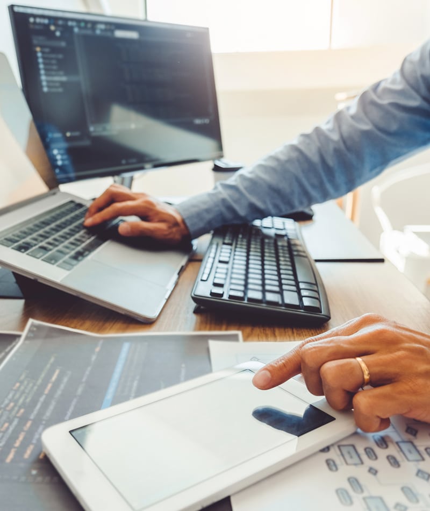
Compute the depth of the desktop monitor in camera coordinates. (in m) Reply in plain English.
About 1.36 meters from the camera.
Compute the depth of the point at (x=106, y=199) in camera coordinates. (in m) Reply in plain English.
About 1.15 meters from the camera.
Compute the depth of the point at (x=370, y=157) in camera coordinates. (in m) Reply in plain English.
About 1.32 meters from the camera.
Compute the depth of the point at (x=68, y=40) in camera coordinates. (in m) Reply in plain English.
About 1.25 meters from the camera.
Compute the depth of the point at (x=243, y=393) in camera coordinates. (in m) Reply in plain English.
About 0.75 meters from the camera.
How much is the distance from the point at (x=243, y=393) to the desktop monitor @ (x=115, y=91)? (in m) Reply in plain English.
I get 0.86 meters.
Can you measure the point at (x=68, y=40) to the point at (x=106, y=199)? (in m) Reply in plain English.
It comes to 0.36 meters.
